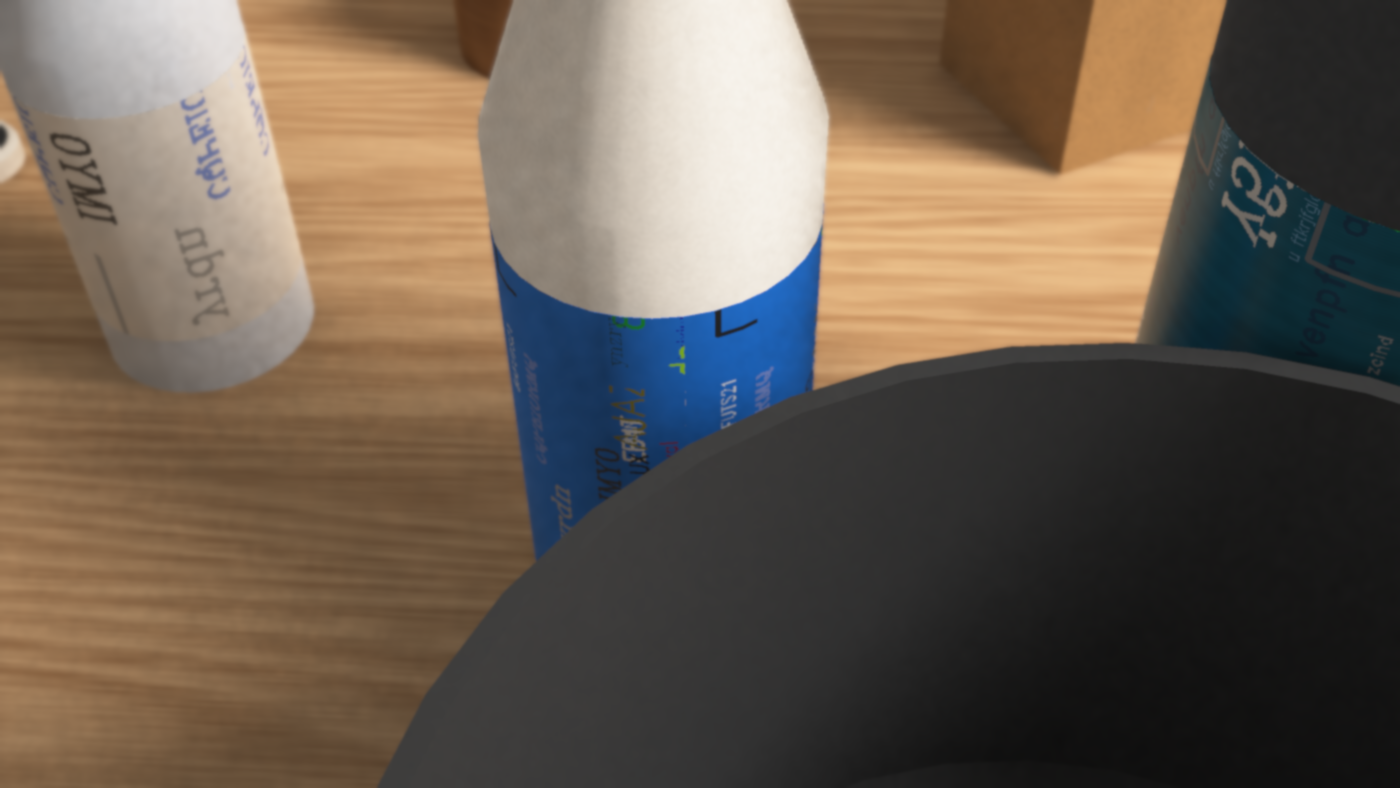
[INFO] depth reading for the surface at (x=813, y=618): 8.6 inches
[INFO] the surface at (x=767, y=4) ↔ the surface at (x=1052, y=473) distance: 2.9 inches
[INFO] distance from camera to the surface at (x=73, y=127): 10.9 inches
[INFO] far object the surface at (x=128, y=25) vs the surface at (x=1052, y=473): the surface at (x=128, y=25)
